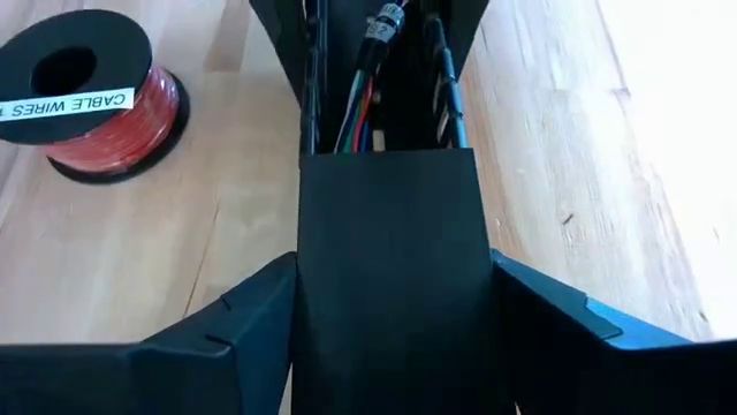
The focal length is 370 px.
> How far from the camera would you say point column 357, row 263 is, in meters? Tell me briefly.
From the lens, point column 357, row 263 is about 0.091 meters away.
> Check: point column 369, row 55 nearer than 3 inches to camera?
no
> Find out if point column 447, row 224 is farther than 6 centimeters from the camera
yes
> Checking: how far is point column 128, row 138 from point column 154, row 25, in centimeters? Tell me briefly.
Straight-line distance, point column 128, row 138 to point column 154, row 25: 8.2 centimeters.
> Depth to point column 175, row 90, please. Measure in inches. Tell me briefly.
In this image, the depth of point column 175, row 90 is roughly 6.8 inches.
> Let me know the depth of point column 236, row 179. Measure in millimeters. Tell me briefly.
Point column 236, row 179 sits 158 millimeters from the camera.
